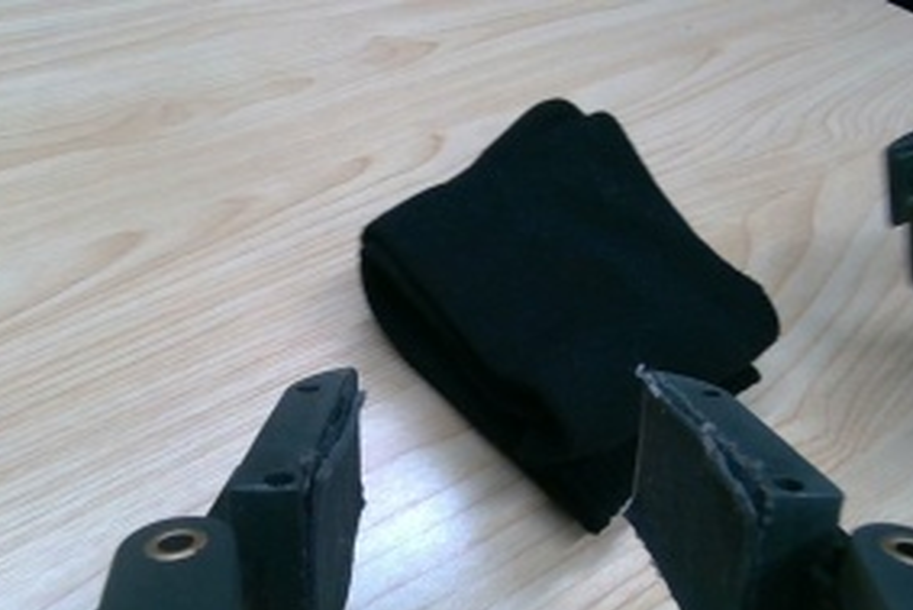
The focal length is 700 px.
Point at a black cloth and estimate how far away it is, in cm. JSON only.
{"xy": [543, 282], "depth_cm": 17.0}
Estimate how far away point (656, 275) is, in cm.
17.8
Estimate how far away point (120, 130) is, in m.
0.25
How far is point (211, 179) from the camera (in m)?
0.24
